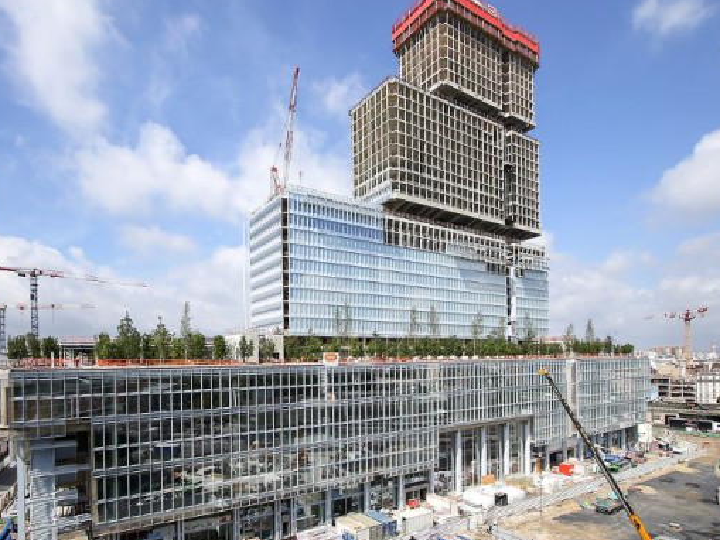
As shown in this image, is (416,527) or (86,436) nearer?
(86,436)

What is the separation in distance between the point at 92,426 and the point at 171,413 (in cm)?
873

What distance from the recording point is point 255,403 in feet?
217

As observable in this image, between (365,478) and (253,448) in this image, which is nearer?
(253,448)

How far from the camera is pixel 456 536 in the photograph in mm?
71736

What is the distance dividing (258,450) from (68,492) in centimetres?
2223

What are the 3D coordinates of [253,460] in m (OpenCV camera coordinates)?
(-14.03, 25.36, 65.04)

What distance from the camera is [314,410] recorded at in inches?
2835

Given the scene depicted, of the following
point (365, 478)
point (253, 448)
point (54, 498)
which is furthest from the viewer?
point (365, 478)

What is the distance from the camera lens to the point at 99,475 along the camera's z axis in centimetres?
5325

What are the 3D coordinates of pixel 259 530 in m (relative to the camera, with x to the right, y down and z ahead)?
(-13.68, 35.69, 66.81)

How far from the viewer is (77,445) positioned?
5523cm

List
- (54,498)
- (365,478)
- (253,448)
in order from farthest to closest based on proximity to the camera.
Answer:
(365,478), (253,448), (54,498)

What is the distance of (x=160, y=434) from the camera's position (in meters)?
58.0

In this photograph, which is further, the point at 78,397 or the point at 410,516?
the point at 410,516

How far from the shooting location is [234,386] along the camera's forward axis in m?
64.3

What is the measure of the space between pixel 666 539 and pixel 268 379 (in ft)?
196

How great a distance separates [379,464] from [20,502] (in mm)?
48521

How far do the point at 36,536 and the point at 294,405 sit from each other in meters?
32.9

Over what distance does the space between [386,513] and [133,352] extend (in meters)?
46.2

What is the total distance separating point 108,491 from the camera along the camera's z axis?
53656 millimetres

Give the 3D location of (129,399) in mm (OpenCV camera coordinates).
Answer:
(-26588, 15198, 56303)

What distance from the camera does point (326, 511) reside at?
73983 mm
